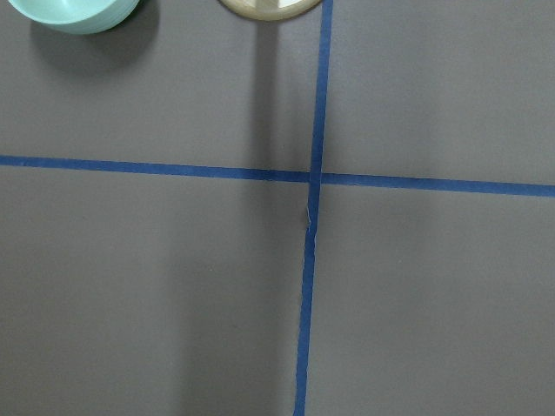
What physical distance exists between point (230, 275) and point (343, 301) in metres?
0.103

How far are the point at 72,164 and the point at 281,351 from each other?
26.6cm

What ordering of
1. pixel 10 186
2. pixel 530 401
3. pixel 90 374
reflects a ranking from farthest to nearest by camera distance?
1. pixel 10 186
2. pixel 90 374
3. pixel 530 401

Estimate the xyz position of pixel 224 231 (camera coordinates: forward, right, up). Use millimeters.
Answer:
(370, -48, -22)

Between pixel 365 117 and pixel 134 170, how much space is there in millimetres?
223

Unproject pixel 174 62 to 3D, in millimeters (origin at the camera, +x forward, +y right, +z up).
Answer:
(390, -100, 141)

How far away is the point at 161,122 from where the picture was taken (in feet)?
1.265

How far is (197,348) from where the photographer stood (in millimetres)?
363

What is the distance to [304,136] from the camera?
371 millimetres

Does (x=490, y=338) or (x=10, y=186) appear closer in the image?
(x=490, y=338)

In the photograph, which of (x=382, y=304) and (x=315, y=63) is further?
(x=315, y=63)

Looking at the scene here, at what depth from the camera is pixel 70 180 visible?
0.390 meters

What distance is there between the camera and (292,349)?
356 mm

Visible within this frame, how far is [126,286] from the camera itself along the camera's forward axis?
1.229 ft

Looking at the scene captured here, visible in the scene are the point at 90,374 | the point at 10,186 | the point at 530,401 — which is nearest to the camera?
the point at 530,401

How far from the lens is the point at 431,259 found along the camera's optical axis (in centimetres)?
35.0

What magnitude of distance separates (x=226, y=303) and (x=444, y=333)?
0.627ft

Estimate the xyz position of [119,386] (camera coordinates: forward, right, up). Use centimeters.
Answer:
(36.7, -14.4, -16.3)

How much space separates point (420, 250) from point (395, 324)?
0.068 m

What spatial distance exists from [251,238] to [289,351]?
4.12 inches

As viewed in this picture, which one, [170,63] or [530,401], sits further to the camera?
[170,63]

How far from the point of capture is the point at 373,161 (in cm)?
36.3

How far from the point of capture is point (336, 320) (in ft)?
1.162
